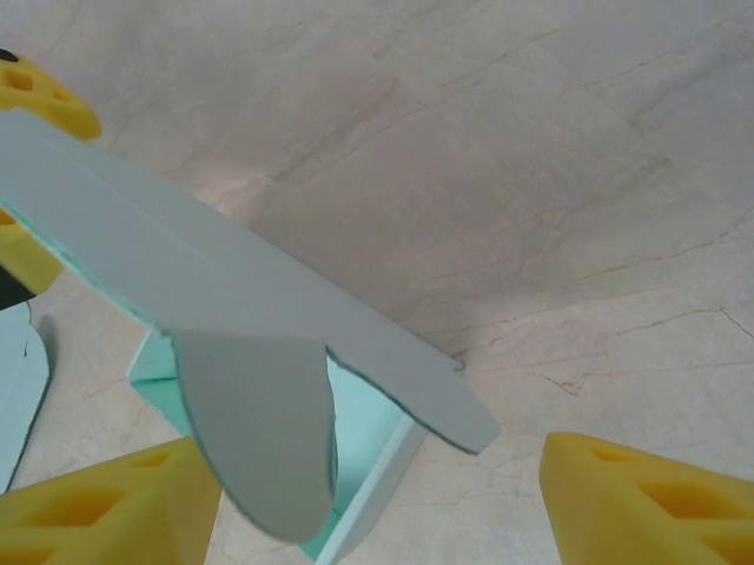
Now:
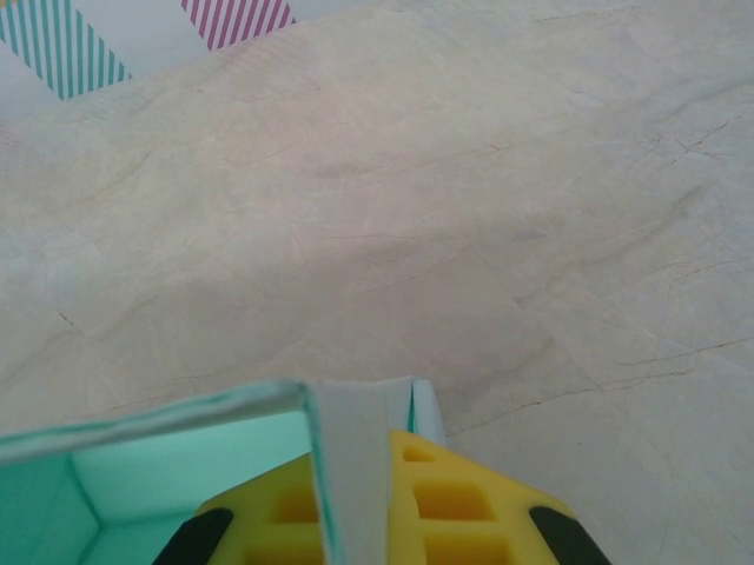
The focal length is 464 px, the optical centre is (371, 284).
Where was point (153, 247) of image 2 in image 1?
[114, 83]
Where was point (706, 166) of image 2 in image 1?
out of view
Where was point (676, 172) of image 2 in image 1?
out of view
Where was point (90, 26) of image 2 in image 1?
out of view
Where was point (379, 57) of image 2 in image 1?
out of view
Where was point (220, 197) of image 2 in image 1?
[152, 25]
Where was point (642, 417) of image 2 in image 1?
[451, 119]
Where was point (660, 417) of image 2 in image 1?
[461, 116]
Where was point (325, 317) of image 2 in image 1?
[247, 104]
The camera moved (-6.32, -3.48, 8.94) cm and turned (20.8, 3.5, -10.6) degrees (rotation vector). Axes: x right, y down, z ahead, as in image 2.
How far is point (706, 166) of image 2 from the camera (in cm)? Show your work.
In image 1: out of view, so can't triangulate
Depth ≈ 20.3 cm
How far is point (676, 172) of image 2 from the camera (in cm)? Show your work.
In image 1: out of view, so can't triangulate
Depth ≈ 20.6 cm
